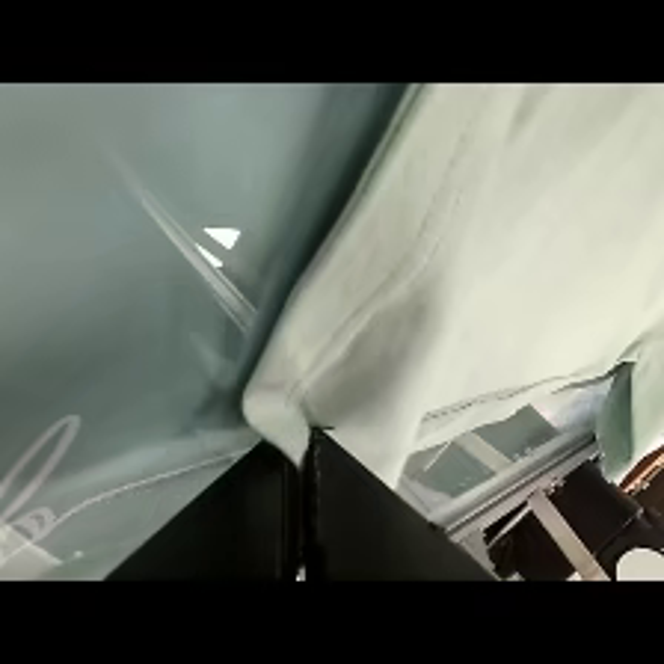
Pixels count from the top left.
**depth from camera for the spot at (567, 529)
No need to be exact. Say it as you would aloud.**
Seventy-one centimetres.

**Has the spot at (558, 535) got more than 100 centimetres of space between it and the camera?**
No.

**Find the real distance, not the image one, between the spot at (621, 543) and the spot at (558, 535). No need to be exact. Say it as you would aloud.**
Six centimetres.

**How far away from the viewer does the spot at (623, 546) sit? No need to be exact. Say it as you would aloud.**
Sixty-nine centimetres.

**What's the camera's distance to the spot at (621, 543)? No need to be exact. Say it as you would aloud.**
Sixty-nine centimetres.

